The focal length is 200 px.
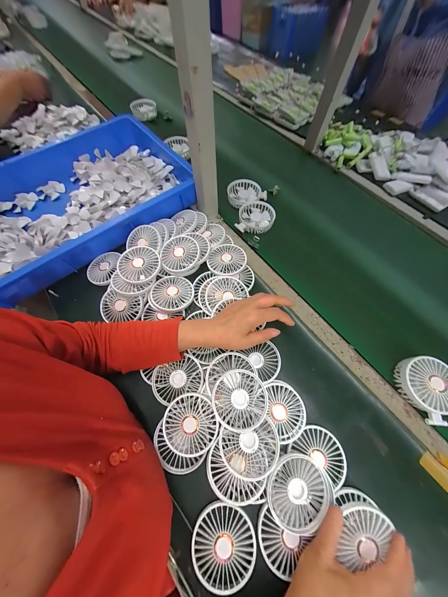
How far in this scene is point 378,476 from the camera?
0.312 meters

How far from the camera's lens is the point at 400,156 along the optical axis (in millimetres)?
584

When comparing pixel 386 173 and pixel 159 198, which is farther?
pixel 386 173

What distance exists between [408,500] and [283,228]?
1.961 feet

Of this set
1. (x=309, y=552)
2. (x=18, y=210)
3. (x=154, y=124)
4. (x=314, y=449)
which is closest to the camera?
(x=309, y=552)

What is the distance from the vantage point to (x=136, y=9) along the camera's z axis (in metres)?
1.259

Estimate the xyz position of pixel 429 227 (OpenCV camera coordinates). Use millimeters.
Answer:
(548, -190, 534)

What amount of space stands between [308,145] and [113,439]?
90.7 centimetres

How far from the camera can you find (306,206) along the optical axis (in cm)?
60.9

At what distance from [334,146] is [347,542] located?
91.2 centimetres

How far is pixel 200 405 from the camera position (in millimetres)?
331

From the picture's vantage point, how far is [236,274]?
44.3 cm

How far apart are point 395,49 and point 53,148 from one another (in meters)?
1.097

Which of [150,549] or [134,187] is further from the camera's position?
[134,187]

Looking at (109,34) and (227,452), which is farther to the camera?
(109,34)

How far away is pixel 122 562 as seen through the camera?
16.3 centimetres

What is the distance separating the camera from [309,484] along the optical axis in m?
0.290

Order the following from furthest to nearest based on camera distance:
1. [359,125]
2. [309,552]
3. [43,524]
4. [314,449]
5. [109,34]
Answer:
[109,34] → [359,125] → [314,449] → [309,552] → [43,524]

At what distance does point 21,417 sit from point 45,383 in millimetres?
37

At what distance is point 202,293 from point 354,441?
373 millimetres

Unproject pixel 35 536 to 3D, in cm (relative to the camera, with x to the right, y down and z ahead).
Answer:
(-12.9, 16.2, 13.7)

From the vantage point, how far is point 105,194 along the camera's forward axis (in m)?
0.516

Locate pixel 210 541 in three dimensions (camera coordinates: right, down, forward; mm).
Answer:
(-18, 337, 278)
